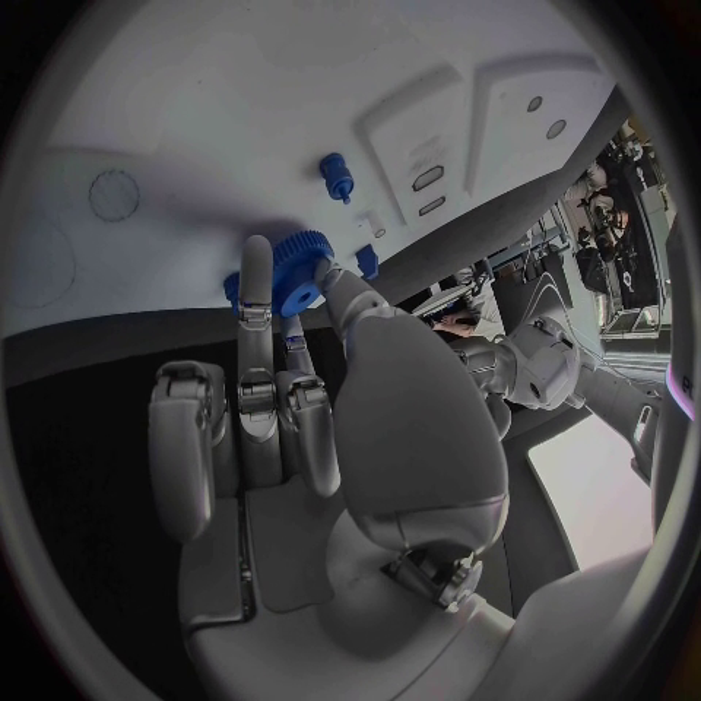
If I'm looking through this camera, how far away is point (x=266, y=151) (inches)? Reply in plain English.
The camera is separated from point (x=266, y=151) by 2.5 in.
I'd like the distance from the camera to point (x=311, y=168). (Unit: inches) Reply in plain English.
Seen from the camera, point (x=311, y=168) lies at a depth of 3.3 in.
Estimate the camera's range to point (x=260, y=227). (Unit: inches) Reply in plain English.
Point (x=260, y=227) lies at roughly 4.1 in from the camera.
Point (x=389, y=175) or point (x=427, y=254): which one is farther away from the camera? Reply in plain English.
Of the two, point (x=389, y=175) and point (x=427, y=254), the farther is point (x=427, y=254).
